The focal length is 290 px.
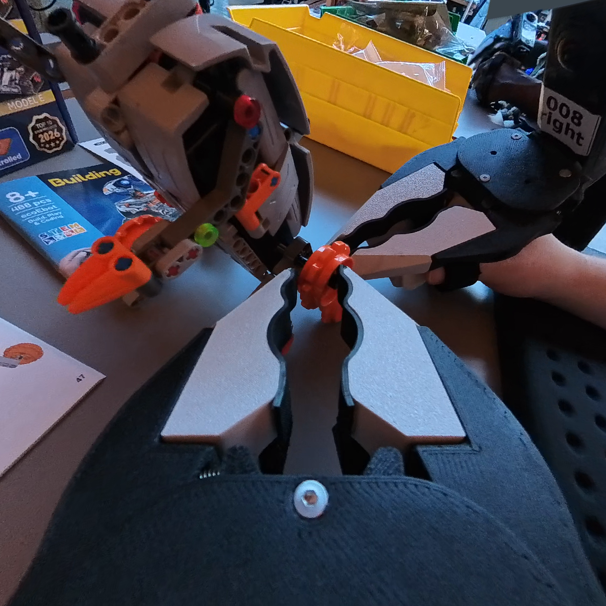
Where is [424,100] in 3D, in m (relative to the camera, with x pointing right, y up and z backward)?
(0.130, 0.215, -0.296)

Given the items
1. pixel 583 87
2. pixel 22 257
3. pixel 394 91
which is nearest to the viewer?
pixel 583 87

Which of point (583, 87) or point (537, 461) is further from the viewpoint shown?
point (583, 87)

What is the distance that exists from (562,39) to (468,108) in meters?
0.71

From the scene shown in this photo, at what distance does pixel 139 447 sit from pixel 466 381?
0.258 feet

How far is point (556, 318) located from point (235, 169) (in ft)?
0.89

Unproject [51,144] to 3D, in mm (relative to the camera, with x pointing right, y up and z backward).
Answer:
(-216, 137, -262)

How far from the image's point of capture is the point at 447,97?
0.28 metres

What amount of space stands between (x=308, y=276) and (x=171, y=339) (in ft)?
0.32

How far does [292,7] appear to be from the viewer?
1.362 feet

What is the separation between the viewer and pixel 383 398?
71 millimetres

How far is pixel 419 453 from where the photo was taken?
60 mm

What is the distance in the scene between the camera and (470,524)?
0.05m

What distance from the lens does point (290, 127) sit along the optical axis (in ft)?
0.39

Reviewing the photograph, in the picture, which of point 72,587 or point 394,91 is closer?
point 72,587

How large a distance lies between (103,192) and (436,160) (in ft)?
0.85

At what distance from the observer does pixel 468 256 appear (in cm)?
15.6

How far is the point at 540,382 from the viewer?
0.19 metres

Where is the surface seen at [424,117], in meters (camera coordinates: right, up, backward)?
(0.135, 0.204, -0.308)

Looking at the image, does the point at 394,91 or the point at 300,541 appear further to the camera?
the point at 394,91

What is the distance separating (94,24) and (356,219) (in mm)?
136

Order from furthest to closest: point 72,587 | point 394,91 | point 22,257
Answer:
point 394,91, point 22,257, point 72,587

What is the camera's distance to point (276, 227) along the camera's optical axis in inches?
5.56
